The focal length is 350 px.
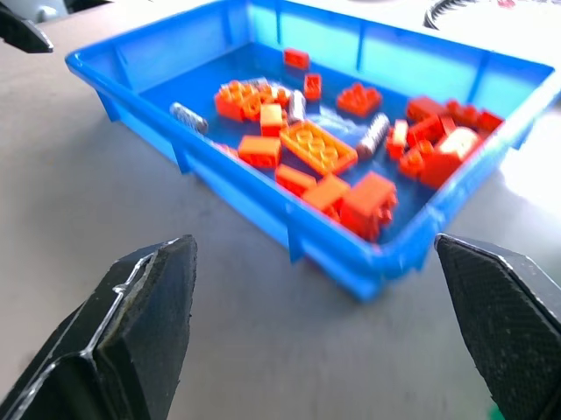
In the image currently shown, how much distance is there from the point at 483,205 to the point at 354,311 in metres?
0.120

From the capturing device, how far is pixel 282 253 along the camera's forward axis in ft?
0.691

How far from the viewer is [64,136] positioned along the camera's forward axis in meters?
0.334

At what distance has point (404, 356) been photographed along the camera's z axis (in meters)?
0.164

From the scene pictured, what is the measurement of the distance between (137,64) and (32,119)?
12.7cm

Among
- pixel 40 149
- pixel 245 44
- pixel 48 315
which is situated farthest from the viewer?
pixel 245 44

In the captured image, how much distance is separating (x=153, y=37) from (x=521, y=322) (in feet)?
1.295

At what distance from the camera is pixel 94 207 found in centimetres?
26.0

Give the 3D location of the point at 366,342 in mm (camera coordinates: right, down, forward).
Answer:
(45, 66, 170)

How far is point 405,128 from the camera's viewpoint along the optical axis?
0.269m

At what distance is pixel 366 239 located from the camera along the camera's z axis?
212 mm

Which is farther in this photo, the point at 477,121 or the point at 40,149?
the point at 40,149

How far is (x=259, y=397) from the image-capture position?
0.158 metres

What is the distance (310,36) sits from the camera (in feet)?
1.190

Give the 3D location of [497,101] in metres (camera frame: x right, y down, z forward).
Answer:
(0.175, -0.086, 0.271)

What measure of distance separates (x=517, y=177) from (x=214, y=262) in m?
0.216

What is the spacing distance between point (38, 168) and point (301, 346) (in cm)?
28.0

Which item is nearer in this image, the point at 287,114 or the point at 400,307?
the point at 400,307

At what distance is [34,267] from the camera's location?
0.228m

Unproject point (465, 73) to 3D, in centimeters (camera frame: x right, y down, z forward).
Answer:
(15.3, -10.9, 27.6)

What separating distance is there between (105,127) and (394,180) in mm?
269

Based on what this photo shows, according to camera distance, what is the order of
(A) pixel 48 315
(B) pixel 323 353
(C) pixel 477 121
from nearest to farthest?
(B) pixel 323 353
(A) pixel 48 315
(C) pixel 477 121
